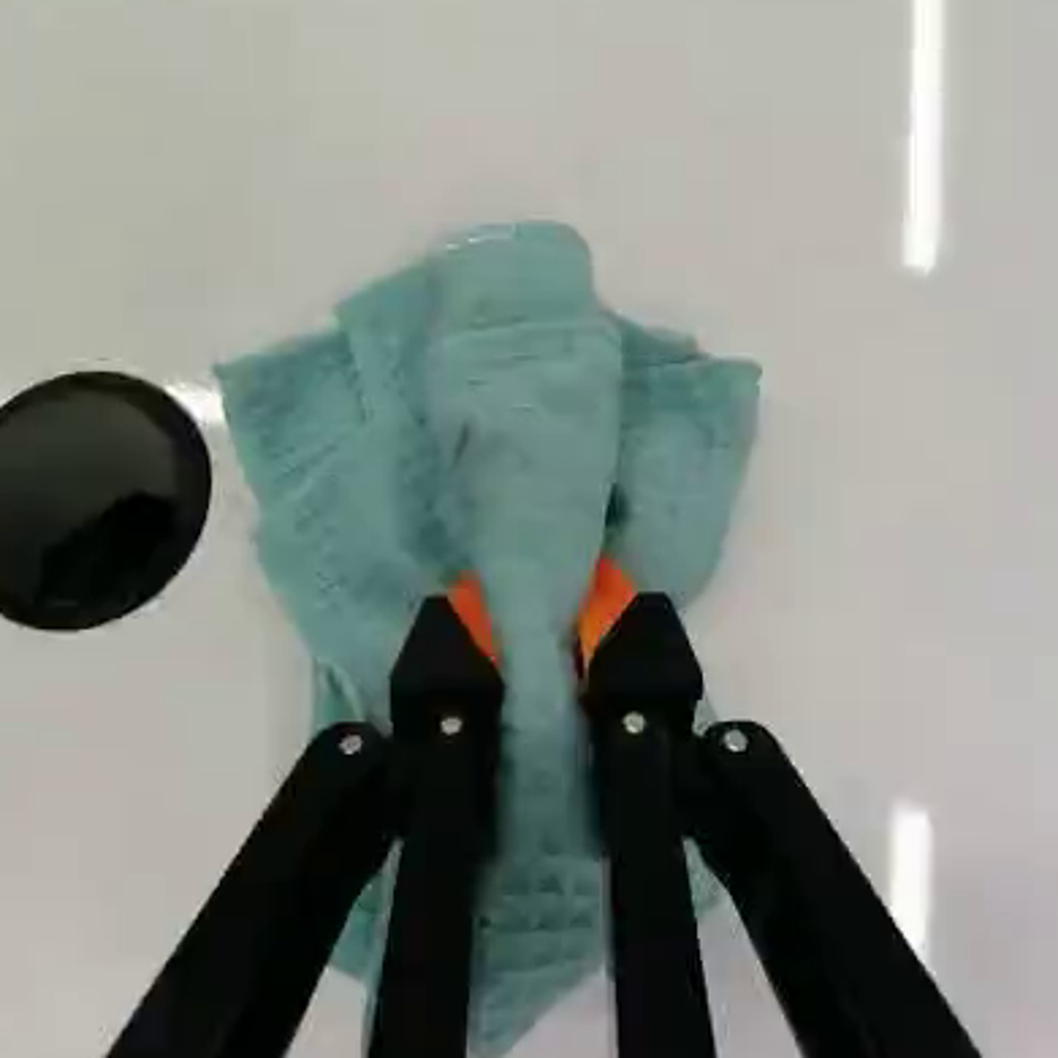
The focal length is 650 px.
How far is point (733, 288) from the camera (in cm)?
23.9
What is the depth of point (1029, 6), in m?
0.265
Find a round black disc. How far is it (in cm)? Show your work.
Pixel: (80, 500)
Opposite edges: (80, 373), (80, 630)
Span in the image = 630 - 373 = 257 px
Physical span ≈ 9.0 cm
Distance from the camera = focal length × physical span / span in the image = 650 × 9.0 / 257 = 22.8 cm
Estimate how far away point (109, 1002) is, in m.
0.191
